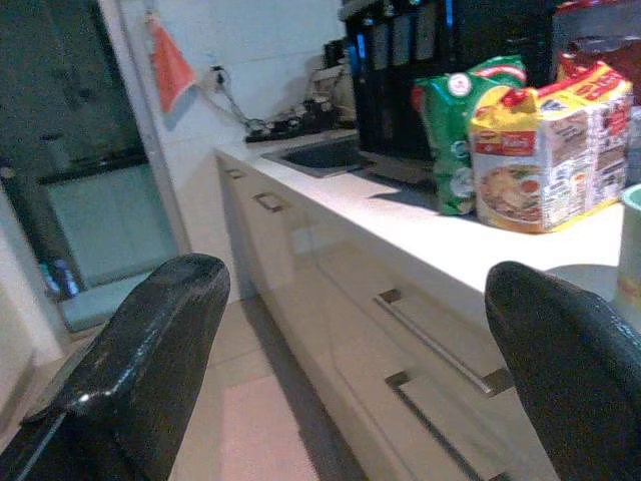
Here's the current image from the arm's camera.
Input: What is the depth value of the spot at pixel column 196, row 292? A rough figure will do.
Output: roughly 8 centimeters
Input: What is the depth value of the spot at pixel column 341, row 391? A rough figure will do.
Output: roughly 87 centimeters
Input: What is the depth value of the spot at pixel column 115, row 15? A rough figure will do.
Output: roughly 142 centimeters
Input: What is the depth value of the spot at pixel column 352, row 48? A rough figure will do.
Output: roughly 72 centimeters
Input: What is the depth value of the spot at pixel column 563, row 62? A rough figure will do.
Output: roughly 42 centimeters
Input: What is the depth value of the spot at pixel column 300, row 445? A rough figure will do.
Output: roughly 105 centimeters
